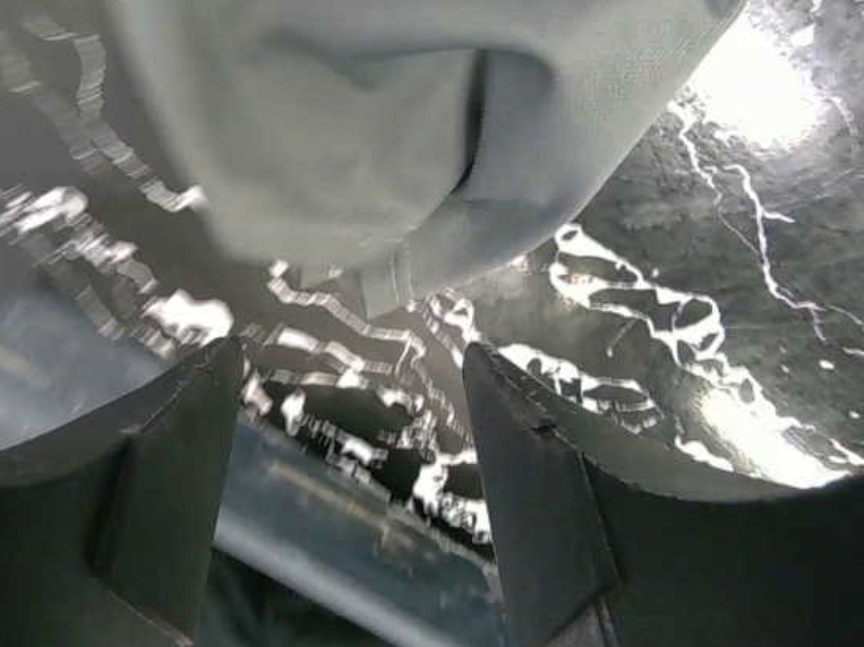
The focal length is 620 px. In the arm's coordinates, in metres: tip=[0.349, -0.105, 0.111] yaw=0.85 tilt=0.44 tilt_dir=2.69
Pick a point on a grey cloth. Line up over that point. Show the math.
Grey cloth: at (321, 41)
Where the gripper would land: (387, 224)
Offset right in the picture ~ -0.024 m
Offset up in the picture ~ 0.065 m
Picture right, in the arm's axes = (cos(yaw), sin(yaw)) = (cos(0.85), sin(0.85)) = (0.660, 0.751)
Picture up, in the arm's axes = (-sin(yaw), cos(yaw)) = (-0.751, 0.660)
Move = offset right * picture right + offset up * picture up = -0.024 * (0.660, 0.751) + 0.065 * (-0.751, 0.660) = (-0.065, 0.025) m
Target = tip + move = (0.349, -0.105) + (-0.065, 0.025) = (0.284, -0.080) m
Length of the move = sqrt((-0.065)**2 + 0.025**2) = 0.070 m
Already lined up (within 0.02 m)? 0.070 >= 0.02, so no
